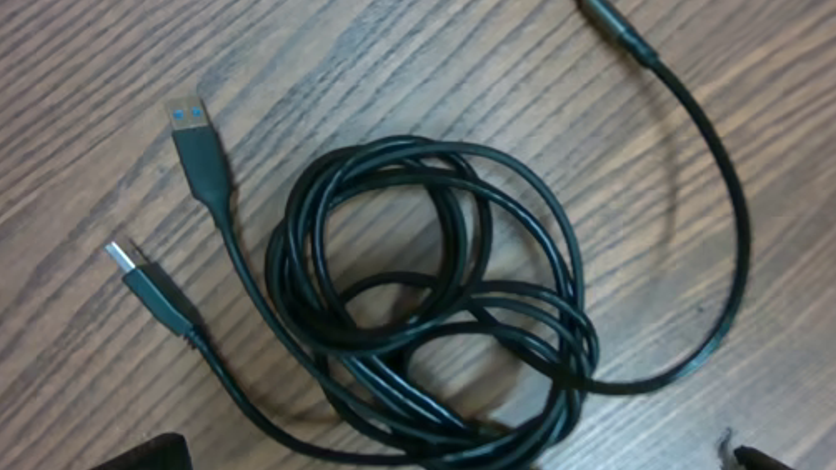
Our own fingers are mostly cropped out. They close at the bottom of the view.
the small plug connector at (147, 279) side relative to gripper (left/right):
left
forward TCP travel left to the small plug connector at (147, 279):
102 mm
